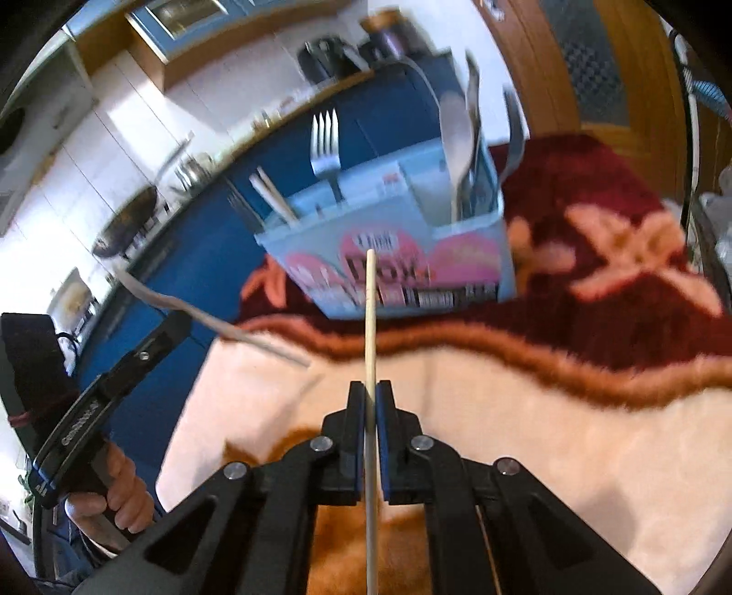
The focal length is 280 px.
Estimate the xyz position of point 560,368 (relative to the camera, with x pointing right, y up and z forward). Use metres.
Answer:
(0.115, -0.030, 0.136)

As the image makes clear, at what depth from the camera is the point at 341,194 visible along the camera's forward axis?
0.226 m

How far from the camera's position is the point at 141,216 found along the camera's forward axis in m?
0.623

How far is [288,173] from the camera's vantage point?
71.7cm

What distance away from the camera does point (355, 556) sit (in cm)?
12.3

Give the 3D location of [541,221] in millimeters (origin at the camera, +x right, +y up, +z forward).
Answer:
(161, 89, 211)

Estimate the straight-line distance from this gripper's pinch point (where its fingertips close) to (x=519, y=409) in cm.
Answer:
8.8

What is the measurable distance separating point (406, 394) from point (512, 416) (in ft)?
0.236

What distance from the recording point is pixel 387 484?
0.220 feet

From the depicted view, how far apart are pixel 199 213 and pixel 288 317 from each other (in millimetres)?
535

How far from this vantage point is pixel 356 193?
0.220 m

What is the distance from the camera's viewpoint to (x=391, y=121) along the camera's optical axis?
0.865m

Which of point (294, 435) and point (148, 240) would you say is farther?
point (148, 240)

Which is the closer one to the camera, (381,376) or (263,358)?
(381,376)

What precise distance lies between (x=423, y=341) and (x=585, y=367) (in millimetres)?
116

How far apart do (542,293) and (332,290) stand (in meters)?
0.168

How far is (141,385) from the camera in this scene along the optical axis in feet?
1.968

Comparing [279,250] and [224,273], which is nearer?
[279,250]

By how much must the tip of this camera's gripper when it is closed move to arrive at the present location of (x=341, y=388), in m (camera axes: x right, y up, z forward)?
(-0.021, -0.018, 0.084)

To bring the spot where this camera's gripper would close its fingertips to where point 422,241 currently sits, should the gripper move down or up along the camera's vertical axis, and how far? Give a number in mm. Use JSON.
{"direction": "up", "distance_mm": 84}

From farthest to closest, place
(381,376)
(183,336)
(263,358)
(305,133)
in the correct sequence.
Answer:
(305,133), (263,358), (381,376), (183,336)

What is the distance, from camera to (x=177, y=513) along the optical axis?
4.5 cm

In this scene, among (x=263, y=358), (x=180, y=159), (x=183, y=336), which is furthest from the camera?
(x=180, y=159)

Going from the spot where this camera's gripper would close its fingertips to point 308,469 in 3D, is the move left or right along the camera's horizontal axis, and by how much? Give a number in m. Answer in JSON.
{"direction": "left", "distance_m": 0.017}

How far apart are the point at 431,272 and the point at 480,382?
0.081 m

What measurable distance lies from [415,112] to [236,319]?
3.490ft

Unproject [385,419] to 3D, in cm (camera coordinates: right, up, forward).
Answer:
(0.6, -3.5, 9.1)
